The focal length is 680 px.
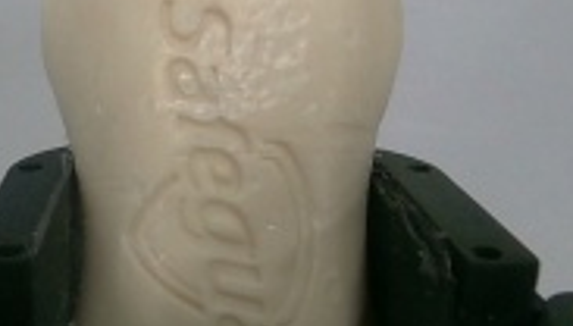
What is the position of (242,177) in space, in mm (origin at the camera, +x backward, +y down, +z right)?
(-77, 2, -5)

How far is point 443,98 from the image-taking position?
0.165 meters

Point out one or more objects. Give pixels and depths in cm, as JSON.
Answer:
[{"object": "soap", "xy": [227, 255], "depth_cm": 7.6}]

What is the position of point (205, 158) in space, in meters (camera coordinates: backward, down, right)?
(-0.077, 0.000, -0.009)

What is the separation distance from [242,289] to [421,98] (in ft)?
0.322

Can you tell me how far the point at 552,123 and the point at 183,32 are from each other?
0.119 metres

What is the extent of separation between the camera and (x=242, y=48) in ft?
0.254

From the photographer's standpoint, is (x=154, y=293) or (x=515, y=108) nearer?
(x=154, y=293)

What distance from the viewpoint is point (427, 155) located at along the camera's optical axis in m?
0.161

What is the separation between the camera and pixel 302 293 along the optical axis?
78mm

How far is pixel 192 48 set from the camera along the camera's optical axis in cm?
7.7

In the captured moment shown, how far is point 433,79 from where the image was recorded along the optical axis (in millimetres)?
165

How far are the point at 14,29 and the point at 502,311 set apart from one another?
0.113 meters

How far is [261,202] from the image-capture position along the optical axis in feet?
0.254

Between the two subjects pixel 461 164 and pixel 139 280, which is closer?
pixel 139 280

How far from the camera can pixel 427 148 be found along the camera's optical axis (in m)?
0.161

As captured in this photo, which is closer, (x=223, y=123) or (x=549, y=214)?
(x=223, y=123)

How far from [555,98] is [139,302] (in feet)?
0.421
